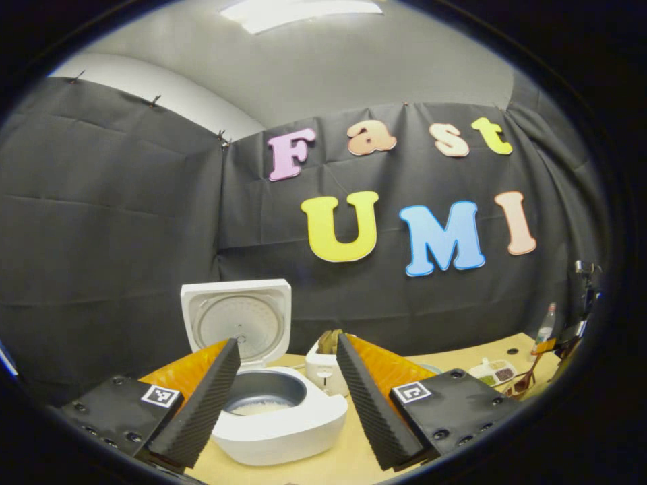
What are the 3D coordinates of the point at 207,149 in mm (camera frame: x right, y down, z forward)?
(-766, -750, 1204)

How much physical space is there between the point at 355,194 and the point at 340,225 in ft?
0.585

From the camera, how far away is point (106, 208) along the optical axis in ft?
1.703

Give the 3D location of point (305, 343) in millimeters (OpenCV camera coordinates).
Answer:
(-64, 538, 906)

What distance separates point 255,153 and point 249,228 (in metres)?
0.588

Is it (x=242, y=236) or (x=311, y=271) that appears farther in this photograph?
(x=242, y=236)

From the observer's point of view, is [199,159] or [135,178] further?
[199,159]

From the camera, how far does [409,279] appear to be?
82.4cm

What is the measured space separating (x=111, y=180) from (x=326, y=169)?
1035mm

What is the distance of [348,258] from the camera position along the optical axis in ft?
2.981

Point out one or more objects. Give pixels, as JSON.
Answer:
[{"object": "glossy plastic rice cooker", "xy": [282, 431]}]

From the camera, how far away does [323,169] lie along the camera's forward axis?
1.045m

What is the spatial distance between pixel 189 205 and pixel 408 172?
113.9 centimetres

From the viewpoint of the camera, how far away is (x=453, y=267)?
0.763 metres

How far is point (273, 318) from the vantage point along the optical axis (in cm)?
48.9

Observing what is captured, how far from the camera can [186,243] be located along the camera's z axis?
94.8cm

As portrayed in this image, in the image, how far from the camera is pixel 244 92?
86.31 inches

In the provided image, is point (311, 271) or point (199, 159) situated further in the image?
point (199, 159)
